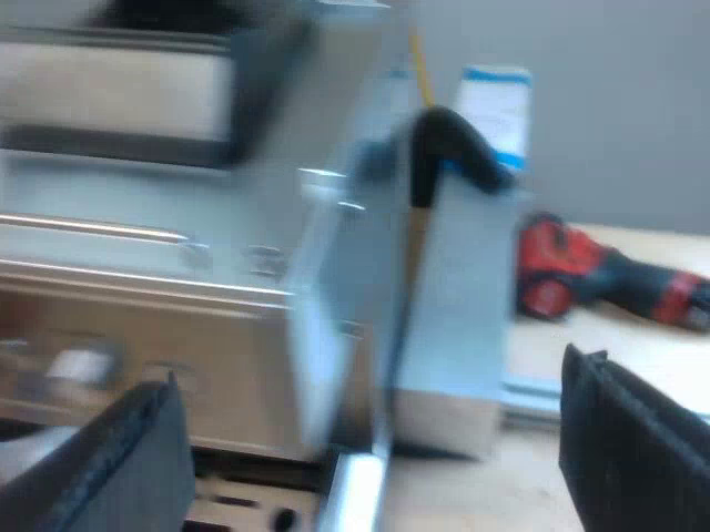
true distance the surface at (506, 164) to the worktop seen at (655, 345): 22.5 centimetres
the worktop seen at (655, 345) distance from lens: 61.2 centimetres
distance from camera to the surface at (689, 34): 88.1 centimetres
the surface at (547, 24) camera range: 92.3 centimetres
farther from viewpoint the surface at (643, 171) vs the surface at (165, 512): The surface at (643, 171)
